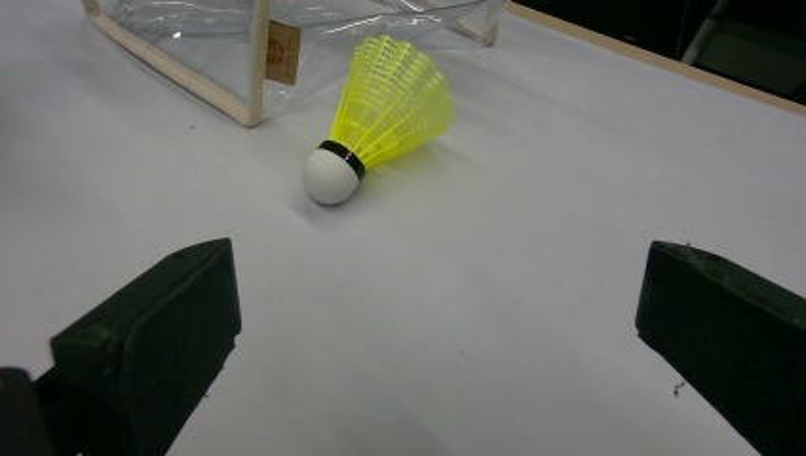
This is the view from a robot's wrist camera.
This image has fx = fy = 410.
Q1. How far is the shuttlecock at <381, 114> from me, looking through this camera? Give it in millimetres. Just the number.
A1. 197

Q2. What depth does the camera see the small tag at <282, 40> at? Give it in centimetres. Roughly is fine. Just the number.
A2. 22

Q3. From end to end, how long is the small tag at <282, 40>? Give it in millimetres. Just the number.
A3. 30

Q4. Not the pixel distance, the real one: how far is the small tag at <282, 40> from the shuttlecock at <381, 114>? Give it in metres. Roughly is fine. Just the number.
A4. 0.08

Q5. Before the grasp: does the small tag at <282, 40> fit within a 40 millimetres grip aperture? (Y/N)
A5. Y

